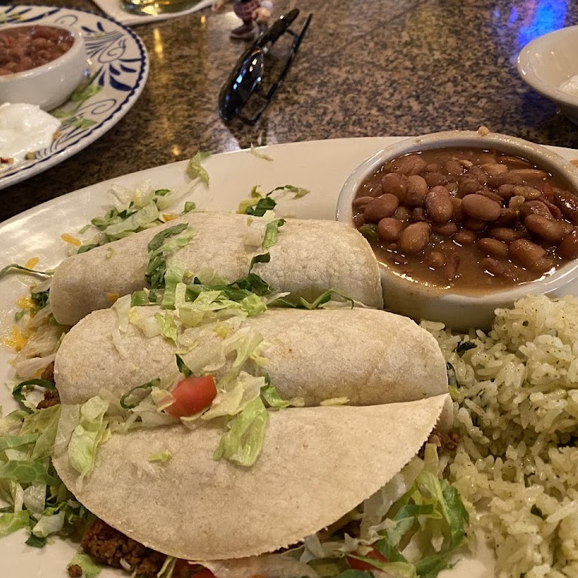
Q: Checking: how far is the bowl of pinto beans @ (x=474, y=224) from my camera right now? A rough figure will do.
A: 40cm
